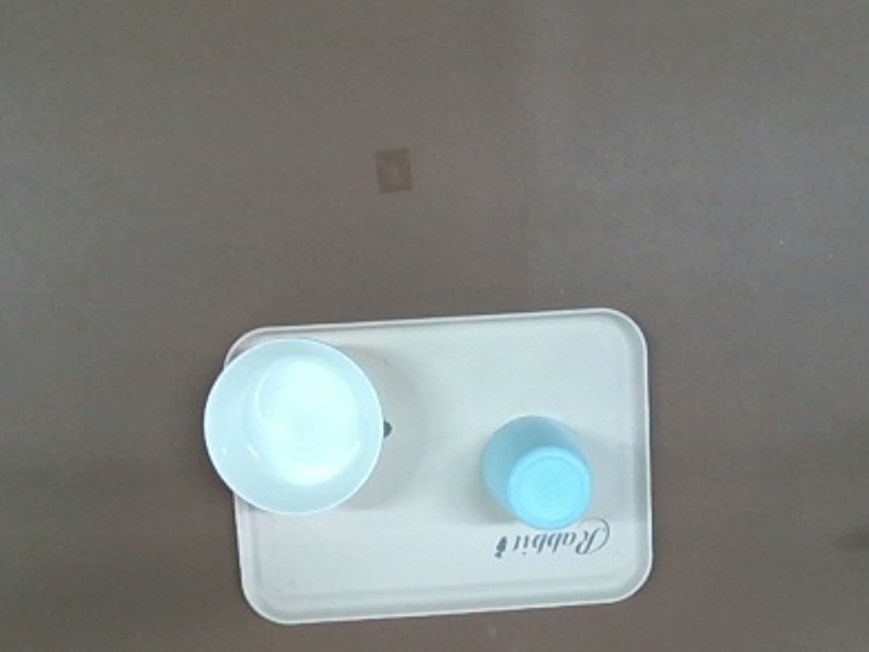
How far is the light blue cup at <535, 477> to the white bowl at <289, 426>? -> 18.3 centimeters
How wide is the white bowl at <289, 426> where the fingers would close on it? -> 11.9 centimeters
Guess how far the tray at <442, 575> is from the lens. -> 64.8 centimeters
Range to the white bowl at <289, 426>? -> 61.6 centimeters
